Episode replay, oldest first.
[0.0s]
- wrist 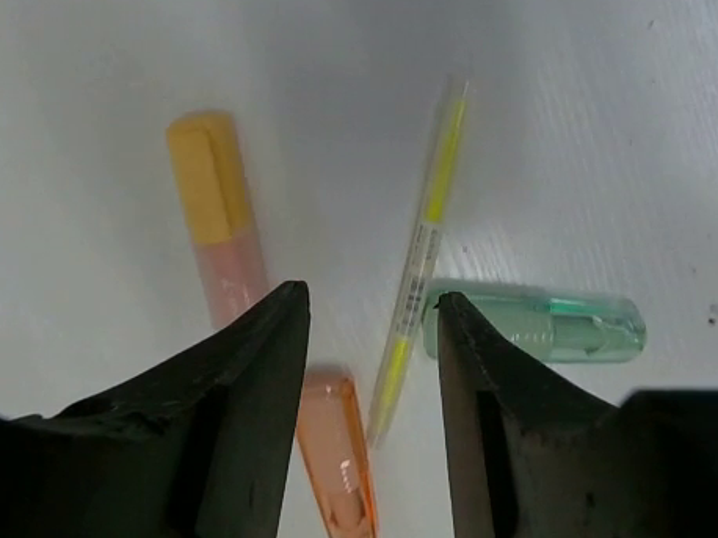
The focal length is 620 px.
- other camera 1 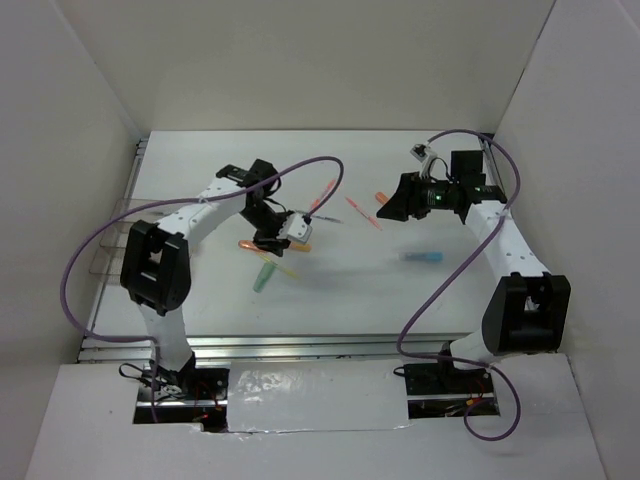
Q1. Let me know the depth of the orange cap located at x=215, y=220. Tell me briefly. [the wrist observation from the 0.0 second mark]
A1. About 22.7 centimeters.

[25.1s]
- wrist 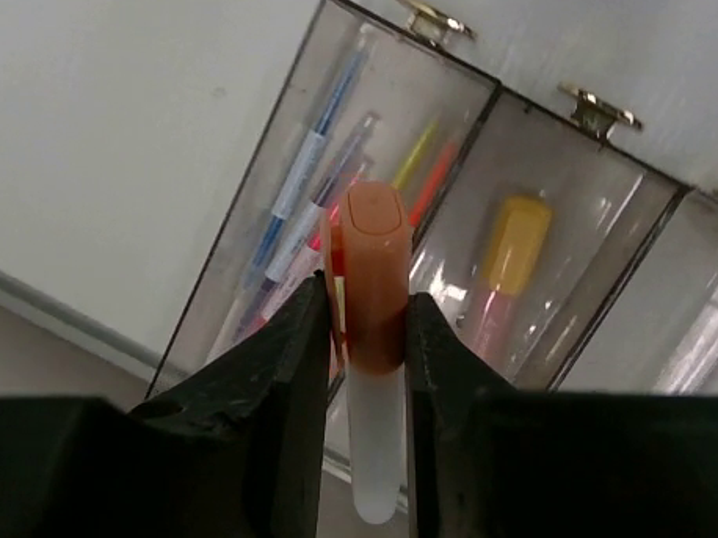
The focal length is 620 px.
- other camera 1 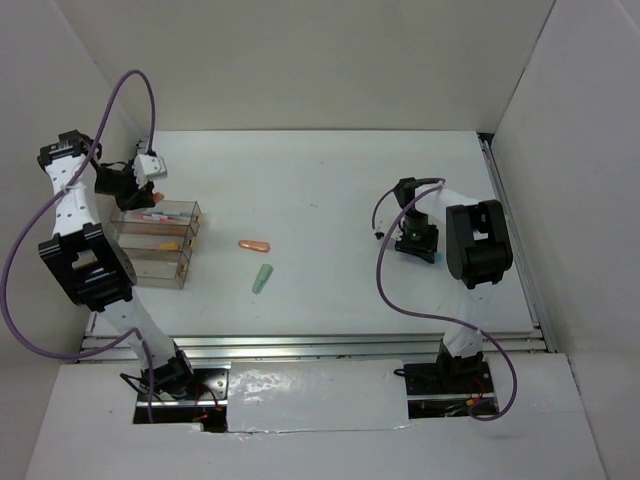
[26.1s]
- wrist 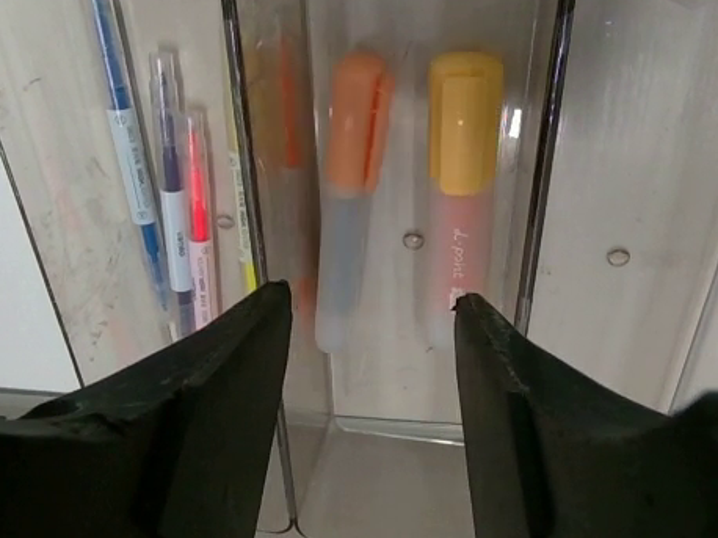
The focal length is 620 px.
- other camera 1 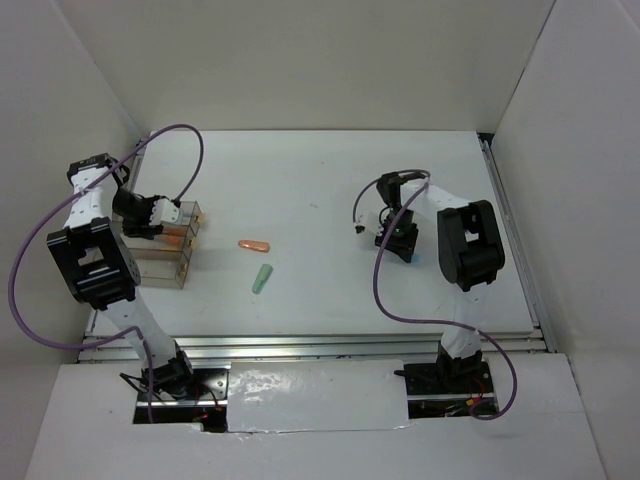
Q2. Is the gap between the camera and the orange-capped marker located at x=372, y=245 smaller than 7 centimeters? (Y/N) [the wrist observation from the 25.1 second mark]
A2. N

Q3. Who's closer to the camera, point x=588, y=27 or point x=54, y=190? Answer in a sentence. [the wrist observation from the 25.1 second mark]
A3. It looks like point x=588, y=27 is nearer.

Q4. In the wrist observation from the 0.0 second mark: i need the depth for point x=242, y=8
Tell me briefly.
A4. 21.6 centimeters or so.

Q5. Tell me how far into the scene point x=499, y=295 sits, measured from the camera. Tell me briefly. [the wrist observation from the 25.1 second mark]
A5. Looks like 31.0 centimeters.

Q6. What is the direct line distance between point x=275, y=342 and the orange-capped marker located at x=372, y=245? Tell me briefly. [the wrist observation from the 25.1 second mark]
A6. About 2.9 centimeters.

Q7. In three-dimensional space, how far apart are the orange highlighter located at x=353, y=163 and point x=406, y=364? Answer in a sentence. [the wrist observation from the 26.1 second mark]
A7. The distance is about 10.7 centimeters.

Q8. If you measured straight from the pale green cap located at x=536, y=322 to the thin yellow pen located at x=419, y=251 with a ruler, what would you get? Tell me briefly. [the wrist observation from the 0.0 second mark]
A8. Estimated: 5.2 centimeters.

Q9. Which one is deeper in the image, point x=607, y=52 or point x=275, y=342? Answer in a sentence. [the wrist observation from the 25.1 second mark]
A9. Point x=607, y=52 is the more distant one.

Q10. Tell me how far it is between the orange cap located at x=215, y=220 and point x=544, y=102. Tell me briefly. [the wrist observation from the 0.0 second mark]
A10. approx 12.7 centimeters

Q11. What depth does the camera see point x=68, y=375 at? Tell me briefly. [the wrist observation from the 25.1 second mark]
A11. Looks like 39.9 centimeters.

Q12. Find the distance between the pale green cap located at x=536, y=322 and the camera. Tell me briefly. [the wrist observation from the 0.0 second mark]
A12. 23.0 centimeters or so.

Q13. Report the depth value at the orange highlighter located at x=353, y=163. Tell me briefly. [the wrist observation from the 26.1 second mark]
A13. 21.3 centimeters or so.

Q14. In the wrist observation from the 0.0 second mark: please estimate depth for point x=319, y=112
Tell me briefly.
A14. Looks like 22.5 centimeters.

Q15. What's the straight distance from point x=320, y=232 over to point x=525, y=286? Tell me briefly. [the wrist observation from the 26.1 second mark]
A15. 9.9 centimeters

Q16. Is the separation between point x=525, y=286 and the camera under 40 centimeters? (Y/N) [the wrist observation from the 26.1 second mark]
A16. Y

